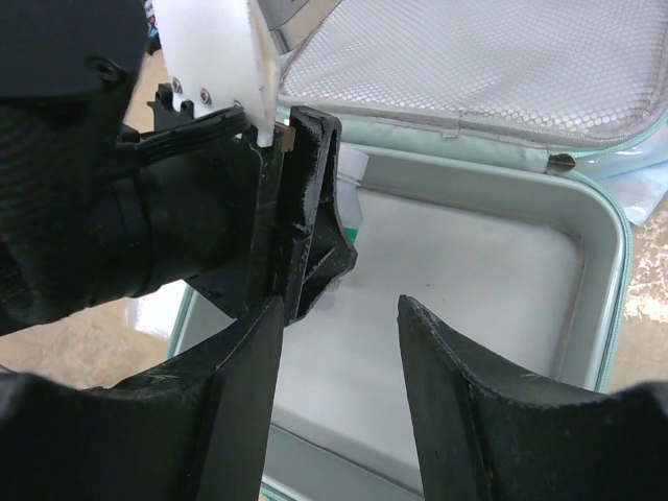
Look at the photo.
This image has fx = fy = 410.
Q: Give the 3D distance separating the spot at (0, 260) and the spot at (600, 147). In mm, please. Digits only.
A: 242
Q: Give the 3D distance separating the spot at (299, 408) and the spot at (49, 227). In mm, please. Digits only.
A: 265
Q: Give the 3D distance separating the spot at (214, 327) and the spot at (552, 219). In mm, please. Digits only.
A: 254
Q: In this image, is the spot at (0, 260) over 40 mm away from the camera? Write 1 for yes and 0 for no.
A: 1
